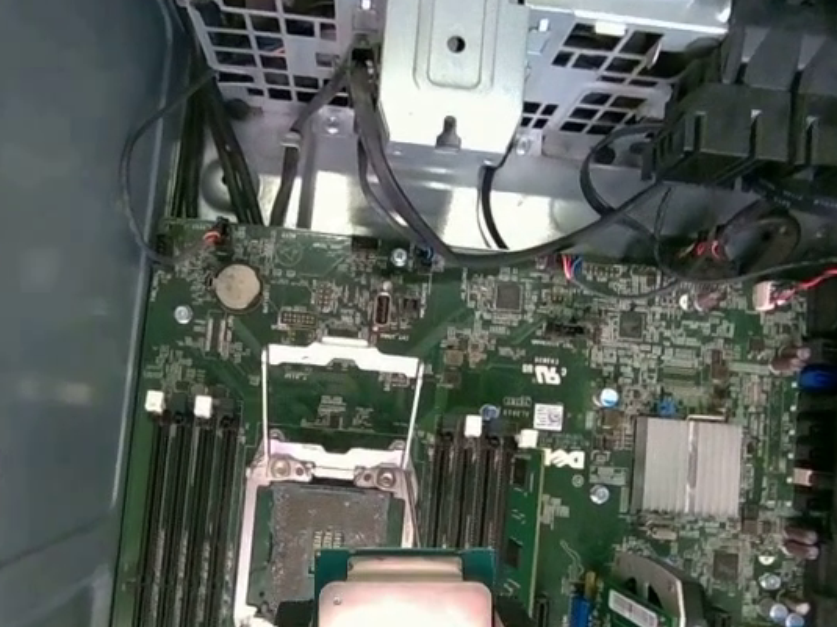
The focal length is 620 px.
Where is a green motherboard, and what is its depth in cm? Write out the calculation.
Pixel: (493, 394)
Endpoints: (131, 448), (786, 513)
Apparent size = √((786 - 131)² + (513 - 448)²) = 658 px
Real size ≈ 29.9 cm
Depth = focal length · real size / apparent size = 620 · 29.9 / 658 = 28.2 cm
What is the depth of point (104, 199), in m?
0.229
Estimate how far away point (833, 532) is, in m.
0.266
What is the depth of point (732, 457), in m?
0.273
